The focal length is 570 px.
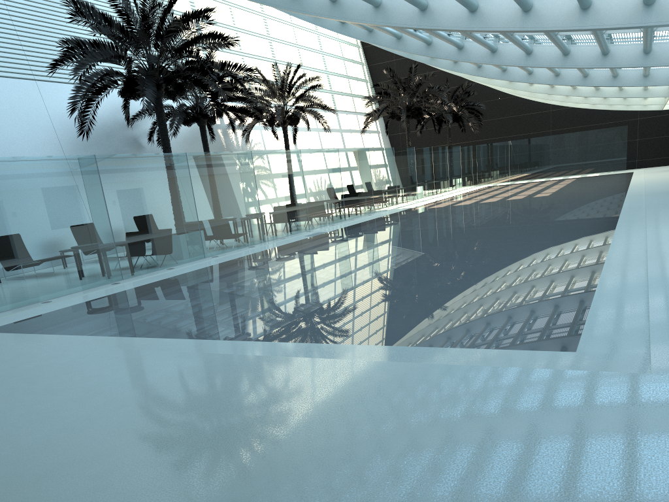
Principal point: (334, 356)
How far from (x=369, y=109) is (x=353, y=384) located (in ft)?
132

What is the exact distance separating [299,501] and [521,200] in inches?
851

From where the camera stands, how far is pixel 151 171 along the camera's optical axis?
1327cm

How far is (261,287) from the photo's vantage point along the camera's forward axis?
32.6ft

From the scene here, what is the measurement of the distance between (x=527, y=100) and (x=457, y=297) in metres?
36.2

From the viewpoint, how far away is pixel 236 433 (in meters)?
3.98

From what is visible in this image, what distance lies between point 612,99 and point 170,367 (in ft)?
106

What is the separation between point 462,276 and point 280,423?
18.3 ft

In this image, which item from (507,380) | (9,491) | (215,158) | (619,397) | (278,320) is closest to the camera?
(9,491)

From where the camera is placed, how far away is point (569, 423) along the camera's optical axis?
3.54 metres

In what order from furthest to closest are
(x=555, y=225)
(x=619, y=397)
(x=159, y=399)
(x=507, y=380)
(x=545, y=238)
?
(x=555, y=225) > (x=545, y=238) > (x=159, y=399) > (x=507, y=380) > (x=619, y=397)

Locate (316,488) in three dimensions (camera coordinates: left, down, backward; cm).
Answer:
(10, 73, -314)

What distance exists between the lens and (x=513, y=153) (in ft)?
125

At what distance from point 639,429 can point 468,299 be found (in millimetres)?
4057

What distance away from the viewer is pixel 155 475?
351cm

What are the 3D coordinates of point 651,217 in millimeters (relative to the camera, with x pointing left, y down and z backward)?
(-6952, -3052, -12509)

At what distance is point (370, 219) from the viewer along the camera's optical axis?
72.1 feet

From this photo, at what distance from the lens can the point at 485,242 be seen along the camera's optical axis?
12069 millimetres

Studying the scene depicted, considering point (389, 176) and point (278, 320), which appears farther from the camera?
point (389, 176)

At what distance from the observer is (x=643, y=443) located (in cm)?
321

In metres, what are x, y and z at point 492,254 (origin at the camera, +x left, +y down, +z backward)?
(-2.91, -1.88, -10.46)

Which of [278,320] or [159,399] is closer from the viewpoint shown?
[159,399]

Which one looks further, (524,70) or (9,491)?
(524,70)
